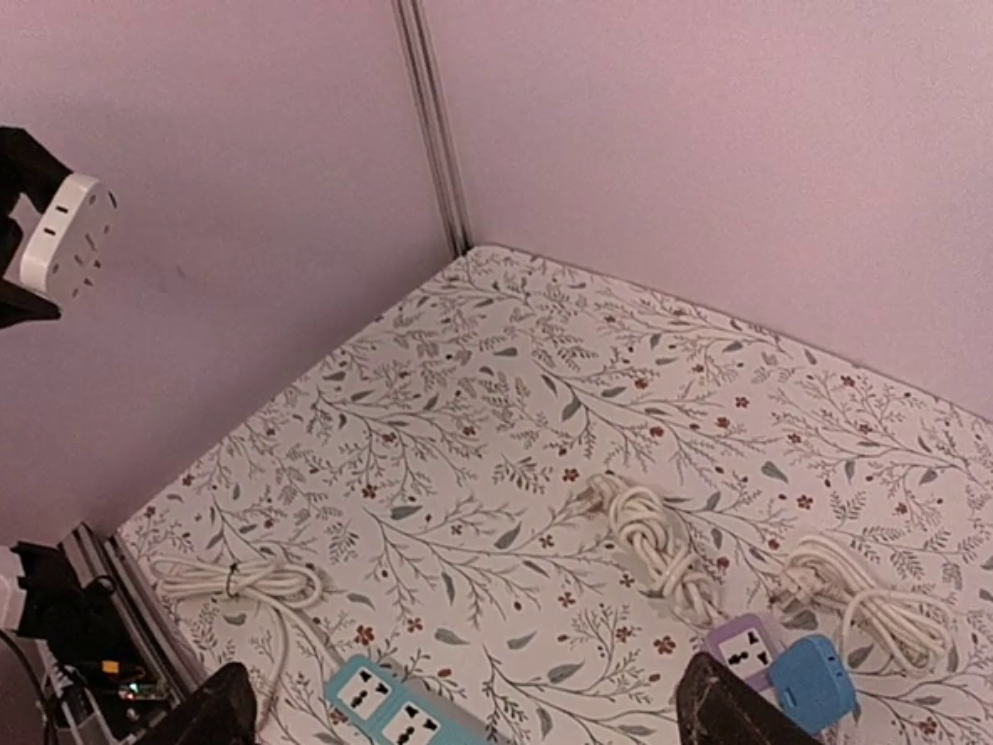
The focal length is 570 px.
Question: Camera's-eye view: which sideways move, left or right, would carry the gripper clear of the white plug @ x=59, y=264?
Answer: right

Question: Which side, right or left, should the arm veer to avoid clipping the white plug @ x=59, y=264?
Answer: right

